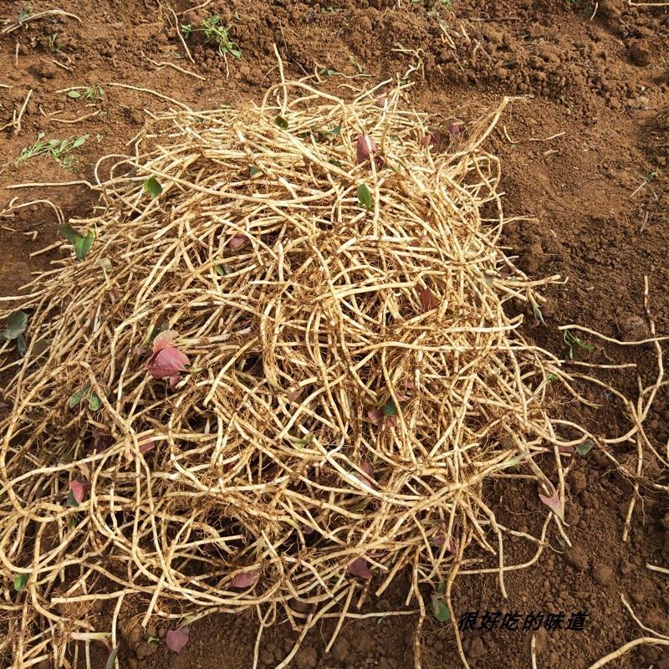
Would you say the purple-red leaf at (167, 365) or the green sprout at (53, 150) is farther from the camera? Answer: the green sprout
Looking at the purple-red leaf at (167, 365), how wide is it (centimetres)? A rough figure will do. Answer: approx. 3 centimetres
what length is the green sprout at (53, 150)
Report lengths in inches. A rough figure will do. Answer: approx. 3 inches
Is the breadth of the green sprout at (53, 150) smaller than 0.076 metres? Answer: yes
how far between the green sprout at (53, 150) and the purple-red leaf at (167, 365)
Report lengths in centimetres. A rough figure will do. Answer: approx. 44 centimetres
